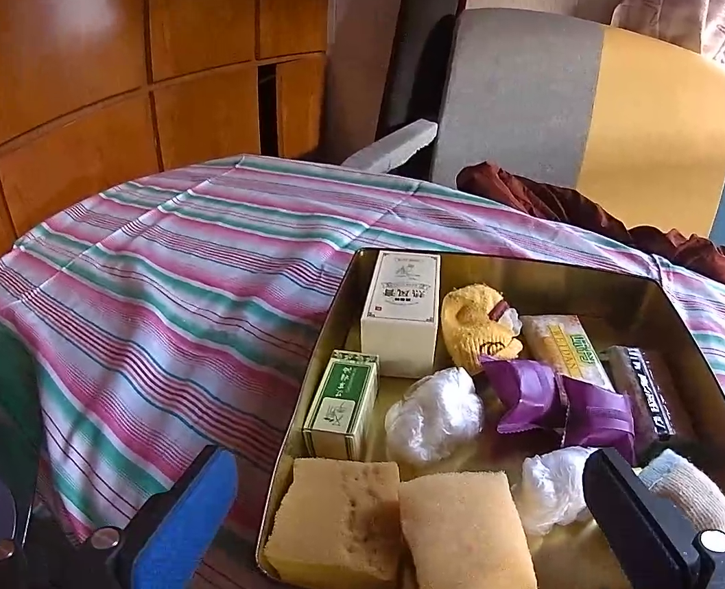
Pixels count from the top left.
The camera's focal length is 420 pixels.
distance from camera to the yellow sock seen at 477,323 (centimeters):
29.2
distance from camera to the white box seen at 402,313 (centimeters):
28.5
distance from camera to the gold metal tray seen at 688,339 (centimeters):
25.4
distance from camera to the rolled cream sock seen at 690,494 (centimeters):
15.3
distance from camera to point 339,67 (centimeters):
132.0
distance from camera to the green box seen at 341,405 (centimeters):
24.3
